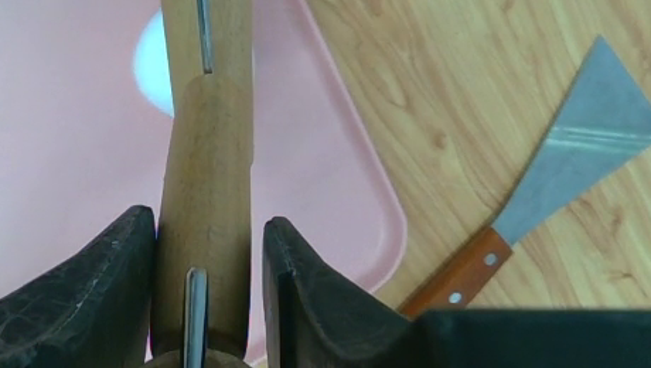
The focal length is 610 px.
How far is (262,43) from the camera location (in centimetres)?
30.2

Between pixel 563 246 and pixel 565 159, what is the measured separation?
5.7 centimetres

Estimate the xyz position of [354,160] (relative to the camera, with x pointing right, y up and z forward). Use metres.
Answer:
(0.014, 0.013, 0.337)

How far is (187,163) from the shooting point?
0.14 m

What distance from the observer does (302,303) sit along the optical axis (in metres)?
0.09

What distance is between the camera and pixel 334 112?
1.069 ft

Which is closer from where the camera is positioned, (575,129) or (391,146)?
(391,146)

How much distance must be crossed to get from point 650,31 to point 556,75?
0.222 feet

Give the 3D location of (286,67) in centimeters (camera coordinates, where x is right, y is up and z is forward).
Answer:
(-2.1, 6.0, 31.0)

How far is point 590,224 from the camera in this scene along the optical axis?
40.9 centimetres

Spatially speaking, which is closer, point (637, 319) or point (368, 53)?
point (637, 319)

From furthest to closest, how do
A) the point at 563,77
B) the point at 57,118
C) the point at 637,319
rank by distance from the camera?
the point at 563,77, the point at 57,118, the point at 637,319

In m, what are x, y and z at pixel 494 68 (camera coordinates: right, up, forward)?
(0.093, 0.065, 0.357)

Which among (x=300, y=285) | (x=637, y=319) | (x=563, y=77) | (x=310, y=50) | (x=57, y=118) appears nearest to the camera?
(x=637, y=319)

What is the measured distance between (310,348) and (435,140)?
0.29m

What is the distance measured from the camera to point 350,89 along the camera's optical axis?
1.076 ft

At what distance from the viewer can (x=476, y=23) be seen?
13.60 inches

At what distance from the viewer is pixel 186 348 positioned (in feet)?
0.30

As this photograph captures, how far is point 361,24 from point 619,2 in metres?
0.16

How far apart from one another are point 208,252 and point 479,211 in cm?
27.5

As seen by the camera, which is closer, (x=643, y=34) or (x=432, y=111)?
(x=432, y=111)

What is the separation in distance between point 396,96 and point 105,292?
262 mm

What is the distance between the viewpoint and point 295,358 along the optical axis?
0.291 ft
